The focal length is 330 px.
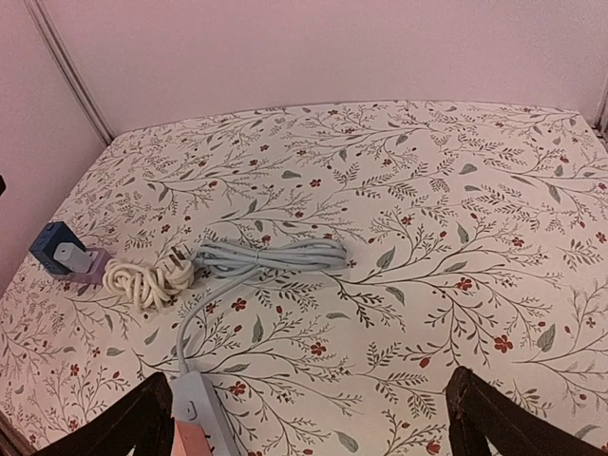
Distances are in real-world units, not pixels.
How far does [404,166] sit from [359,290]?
202mm

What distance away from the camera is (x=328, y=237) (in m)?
0.386

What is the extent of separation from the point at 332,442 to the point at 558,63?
2.145 feet

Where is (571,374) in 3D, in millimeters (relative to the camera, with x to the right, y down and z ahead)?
(250, 139, 210)

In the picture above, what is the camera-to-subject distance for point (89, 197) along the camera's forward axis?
59.3 centimetres

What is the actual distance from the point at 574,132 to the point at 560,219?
0.764 ft

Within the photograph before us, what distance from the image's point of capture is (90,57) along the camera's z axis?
59.2 cm

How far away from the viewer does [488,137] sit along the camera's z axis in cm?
44.4

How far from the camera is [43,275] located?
466 mm

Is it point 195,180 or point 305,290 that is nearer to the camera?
point 305,290

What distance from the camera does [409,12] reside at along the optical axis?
427 mm

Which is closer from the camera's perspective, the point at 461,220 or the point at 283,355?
the point at 283,355

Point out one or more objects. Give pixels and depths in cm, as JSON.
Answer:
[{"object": "pink plug", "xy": [186, 443], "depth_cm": 19.8}, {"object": "strip", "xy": [196, 411], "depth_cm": 24.9}]

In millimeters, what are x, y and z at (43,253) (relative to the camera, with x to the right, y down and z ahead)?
(-376, 39, 359)

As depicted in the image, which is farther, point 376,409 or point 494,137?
point 494,137

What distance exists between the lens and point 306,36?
50.3cm

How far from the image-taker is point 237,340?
12.62 inches

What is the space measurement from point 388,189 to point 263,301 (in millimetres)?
214
